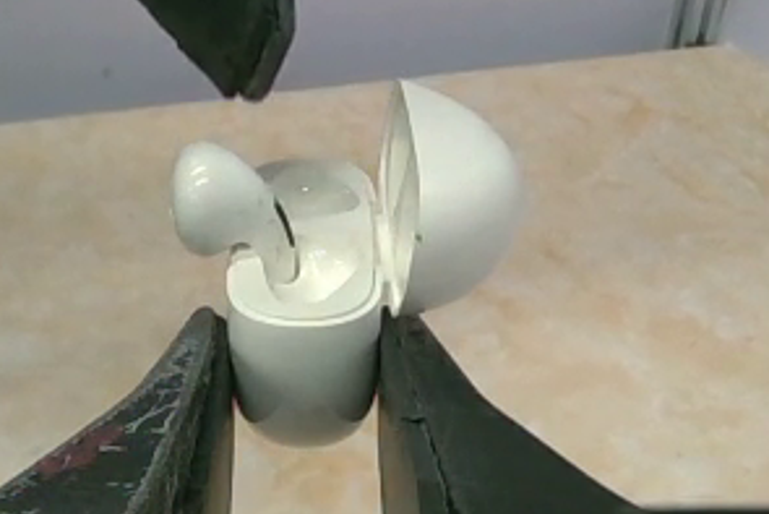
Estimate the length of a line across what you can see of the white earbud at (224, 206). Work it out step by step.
Physical size ≈ 1.7 cm
Endpoints: (172, 185), (291, 233)
Size in pixels = √((291 - 172)² + (233 - 185)²) = 128 px
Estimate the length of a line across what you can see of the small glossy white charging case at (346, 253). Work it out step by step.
Physical size ≈ 4.7 cm
Endpoints: (237, 380), (469, 111)
Size in pixels = √((469 - 237)² + (380 - 111)²) = 355 px
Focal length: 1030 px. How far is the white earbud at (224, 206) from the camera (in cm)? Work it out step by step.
Distance from the camera = focal length · physical size / size in pixels = 1030 · 1.7 / 128 = 13.7 cm
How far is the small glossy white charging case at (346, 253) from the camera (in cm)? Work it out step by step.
Distance from the camera = focal length · physical size / size in pixels = 1030 · 4.7 / 355 = 13.6 cm
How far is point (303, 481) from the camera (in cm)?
42.8
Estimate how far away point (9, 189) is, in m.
0.62
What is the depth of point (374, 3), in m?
0.81
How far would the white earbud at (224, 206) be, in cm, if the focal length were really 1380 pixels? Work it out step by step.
Distance from the camera = focal length · physical size / size in pixels = 1380 · 1.7 / 128 = 18.3 cm
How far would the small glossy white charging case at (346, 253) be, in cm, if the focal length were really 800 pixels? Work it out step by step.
Distance from the camera = focal length · physical size / size in pixels = 800 · 4.7 / 355 = 10.6 cm
